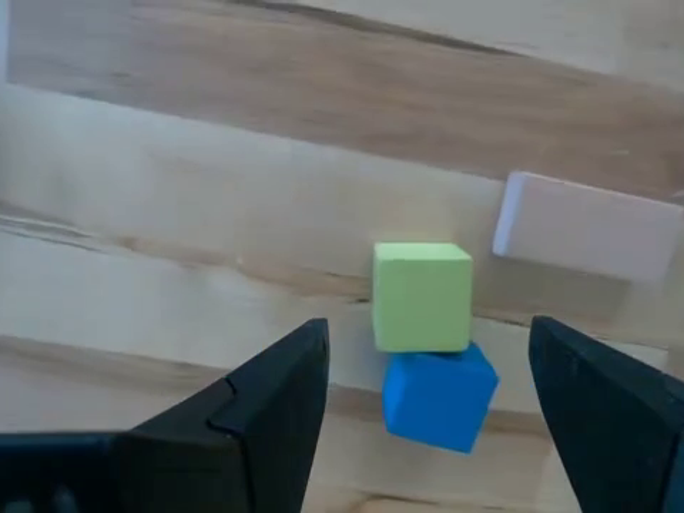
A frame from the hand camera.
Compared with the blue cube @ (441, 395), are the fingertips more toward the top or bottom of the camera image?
top
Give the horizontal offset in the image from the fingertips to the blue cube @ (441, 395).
0.6 cm to the right
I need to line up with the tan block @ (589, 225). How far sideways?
5.8 cm to the right
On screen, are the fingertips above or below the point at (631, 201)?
below
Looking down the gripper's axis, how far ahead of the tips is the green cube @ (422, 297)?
3.3 cm
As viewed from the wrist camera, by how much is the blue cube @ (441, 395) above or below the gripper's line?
3.7 cm down
